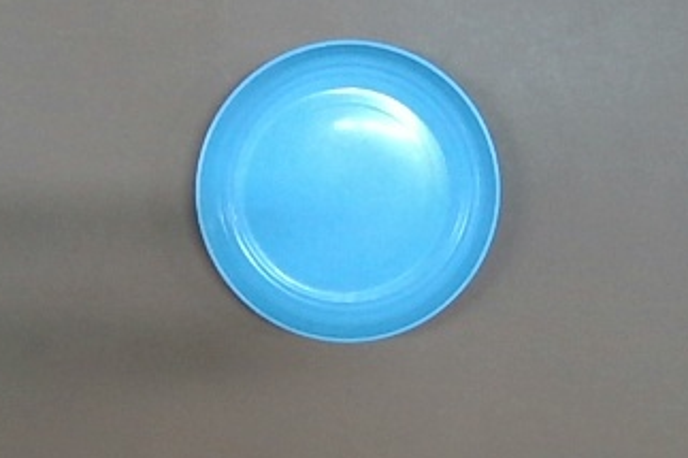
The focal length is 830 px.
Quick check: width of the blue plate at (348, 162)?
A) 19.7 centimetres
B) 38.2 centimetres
A)
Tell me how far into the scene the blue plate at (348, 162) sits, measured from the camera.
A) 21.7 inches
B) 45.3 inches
A)
